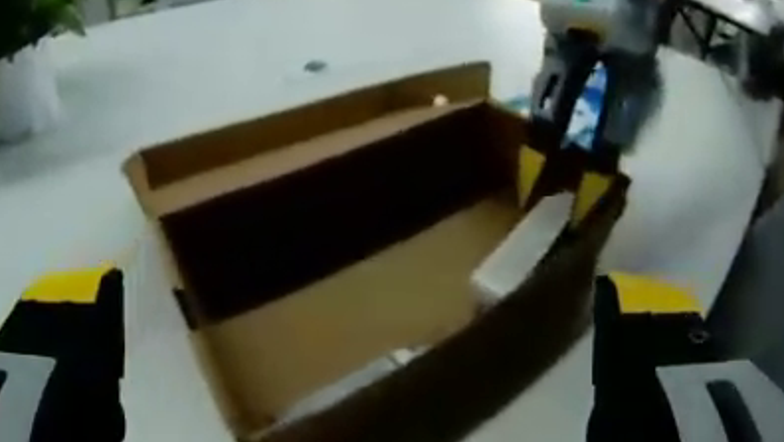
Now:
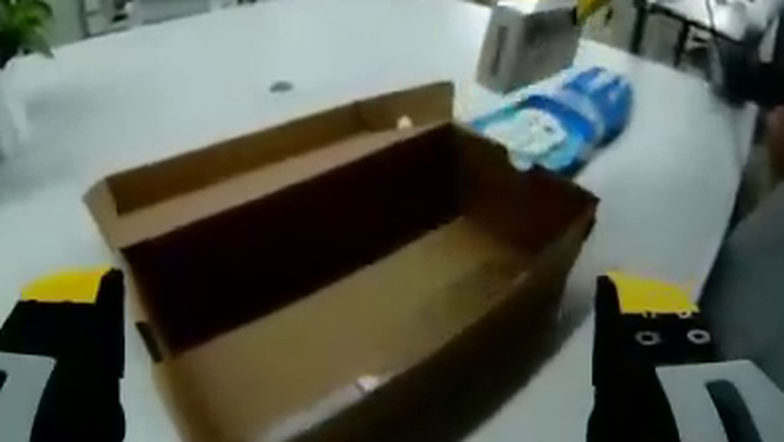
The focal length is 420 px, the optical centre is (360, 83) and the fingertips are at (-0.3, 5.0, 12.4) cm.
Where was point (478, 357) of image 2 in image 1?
[511, 332]
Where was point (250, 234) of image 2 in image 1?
[287, 206]
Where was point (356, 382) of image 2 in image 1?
[390, 355]
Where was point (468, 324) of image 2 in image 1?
[501, 300]
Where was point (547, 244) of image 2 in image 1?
[580, 223]
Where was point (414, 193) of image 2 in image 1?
[450, 169]
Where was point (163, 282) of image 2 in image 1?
[198, 252]
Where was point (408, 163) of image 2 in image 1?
[444, 139]
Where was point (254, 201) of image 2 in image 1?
[289, 174]
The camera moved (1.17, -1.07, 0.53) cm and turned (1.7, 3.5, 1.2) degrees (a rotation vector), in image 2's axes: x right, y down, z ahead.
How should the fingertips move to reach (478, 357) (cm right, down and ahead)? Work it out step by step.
In image 1: (511, 332)
Lens distortion: too large to triangulate
Estimated depth: about 22.2 cm
Right of the camera: about 7.6 cm
Down from the camera: about 17.8 cm
From the fingertips = (right, down, depth) - fingertips = (7.6, 17.8, 22.2) - (-0.3, 5.0, 12.4) = (7.9, 12.8, 9.8) cm
If I closed now, would that point be between the fingertips? no
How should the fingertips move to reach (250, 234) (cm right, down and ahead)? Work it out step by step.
In image 1: (287, 206)
Lens distortion: too large to triangulate
Estimated depth: about 27.3 cm
Right of the camera: about -7.7 cm
Down from the camera: about 10.6 cm
From the fingertips = (right, down, depth) - fingertips = (-7.7, 10.6, 27.3) - (-0.3, 5.0, 12.4) = (-7.4, 5.6, 14.9) cm
If I closed now, would that point be between the fingertips? no
